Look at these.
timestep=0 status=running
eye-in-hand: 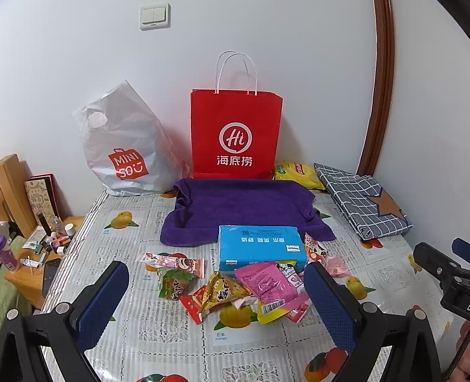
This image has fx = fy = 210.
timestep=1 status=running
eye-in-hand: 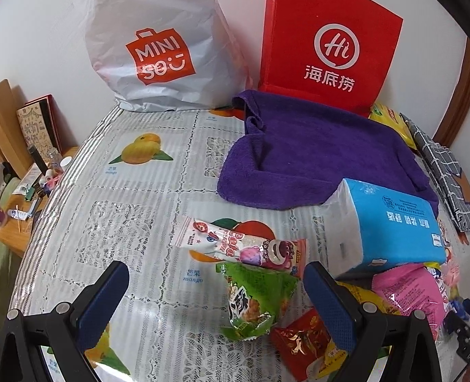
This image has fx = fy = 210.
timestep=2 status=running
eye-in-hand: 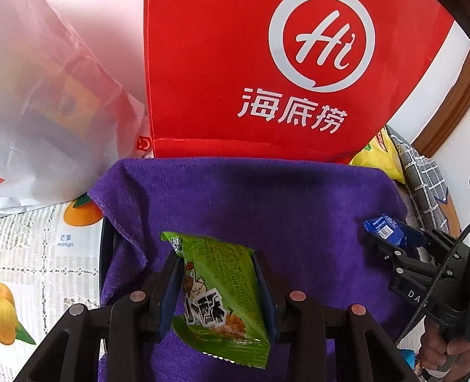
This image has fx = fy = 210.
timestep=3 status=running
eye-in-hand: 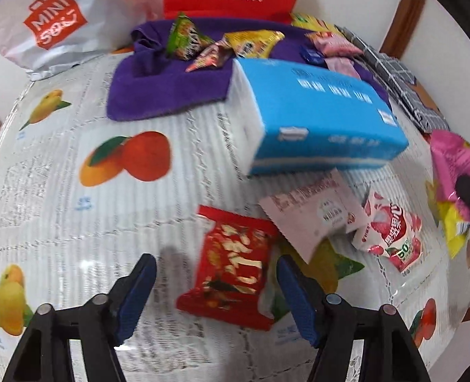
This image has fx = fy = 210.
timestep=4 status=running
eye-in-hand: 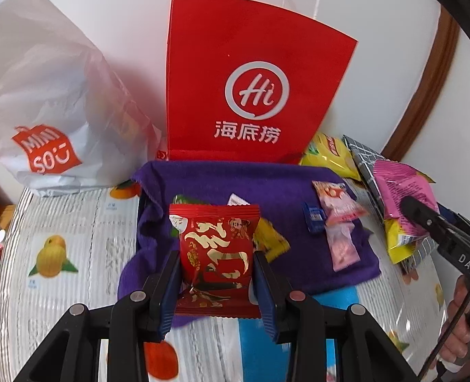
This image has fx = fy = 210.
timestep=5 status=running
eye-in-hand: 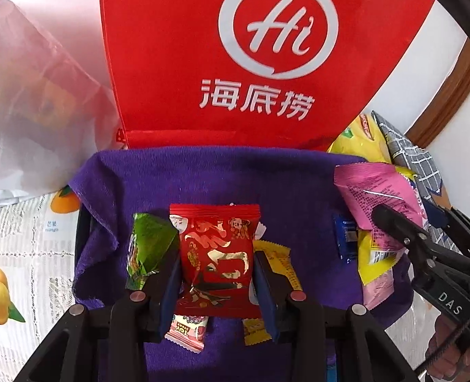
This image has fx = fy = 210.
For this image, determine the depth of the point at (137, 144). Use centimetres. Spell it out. seventeen centimetres
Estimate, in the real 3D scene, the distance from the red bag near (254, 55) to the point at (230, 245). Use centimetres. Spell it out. twelve centimetres
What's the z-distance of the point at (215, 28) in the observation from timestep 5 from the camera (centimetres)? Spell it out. ten centimetres
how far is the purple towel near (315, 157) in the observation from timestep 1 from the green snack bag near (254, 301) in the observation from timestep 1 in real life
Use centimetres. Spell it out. twenty-three centimetres
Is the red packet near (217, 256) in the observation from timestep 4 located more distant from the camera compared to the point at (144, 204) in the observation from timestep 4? no
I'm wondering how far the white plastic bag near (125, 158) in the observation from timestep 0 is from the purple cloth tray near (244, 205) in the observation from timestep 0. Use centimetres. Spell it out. thirty-three centimetres
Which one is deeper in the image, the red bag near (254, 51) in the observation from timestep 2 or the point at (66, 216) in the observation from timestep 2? the point at (66, 216) in the observation from timestep 2
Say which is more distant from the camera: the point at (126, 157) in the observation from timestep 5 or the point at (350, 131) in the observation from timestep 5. the point at (350, 131) in the observation from timestep 5
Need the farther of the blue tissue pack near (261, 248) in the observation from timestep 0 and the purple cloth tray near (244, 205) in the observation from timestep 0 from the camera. the purple cloth tray
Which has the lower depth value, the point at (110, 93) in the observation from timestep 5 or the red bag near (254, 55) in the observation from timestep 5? the red bag near (254, 55) in the observation from timestep 5
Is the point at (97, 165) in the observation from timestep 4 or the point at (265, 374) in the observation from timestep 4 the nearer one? the point at (265, 374) in the observation from timestep 4
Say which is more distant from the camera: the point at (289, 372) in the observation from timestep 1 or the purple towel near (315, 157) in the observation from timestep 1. the purple towel near (315, 157) in the observation from timestep 1
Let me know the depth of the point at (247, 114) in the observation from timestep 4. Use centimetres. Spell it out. twenty-seven centimetres
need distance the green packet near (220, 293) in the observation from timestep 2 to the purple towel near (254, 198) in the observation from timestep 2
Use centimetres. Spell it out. thirteen centimetres
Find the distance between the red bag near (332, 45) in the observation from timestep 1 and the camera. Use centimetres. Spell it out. twenty-six centimetres
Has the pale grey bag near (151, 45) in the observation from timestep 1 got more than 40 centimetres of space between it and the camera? no
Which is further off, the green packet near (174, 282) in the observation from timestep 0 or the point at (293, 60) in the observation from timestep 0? the point at (293, 60) in the observation from timestep 0
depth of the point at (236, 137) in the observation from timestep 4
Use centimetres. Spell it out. thirty centimetres
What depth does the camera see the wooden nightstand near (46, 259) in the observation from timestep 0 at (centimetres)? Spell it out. forty-six centimetres
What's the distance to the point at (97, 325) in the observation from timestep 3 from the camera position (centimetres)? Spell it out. five centimetres
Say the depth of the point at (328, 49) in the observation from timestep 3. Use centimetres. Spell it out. twenty-four centimetres
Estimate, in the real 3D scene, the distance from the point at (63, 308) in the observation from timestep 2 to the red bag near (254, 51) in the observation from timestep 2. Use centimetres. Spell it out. twenty-three centimetres
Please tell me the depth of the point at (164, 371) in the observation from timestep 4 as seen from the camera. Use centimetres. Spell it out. fifteen centimetres
